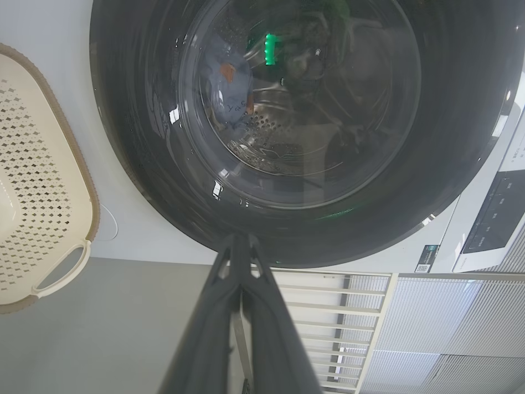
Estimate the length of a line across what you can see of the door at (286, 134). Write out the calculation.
True size ≈ 44.1 cm
Endpoints: (107, 134), (491, 134)
Apparent size = 491 − 107 = 384 px
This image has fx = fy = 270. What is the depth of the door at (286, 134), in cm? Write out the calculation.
Distance = focal length × true size ÷ apparent size = 270 × 44.1 ÷ 384 = 31.0 cm
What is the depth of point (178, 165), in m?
0.37
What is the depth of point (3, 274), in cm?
34.7
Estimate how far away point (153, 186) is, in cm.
37.1
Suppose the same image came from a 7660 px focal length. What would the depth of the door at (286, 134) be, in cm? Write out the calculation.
Distance = focal length × true size ÷ apparent size = 7660 × 44.1 ÷ 384 = 879.7 cm
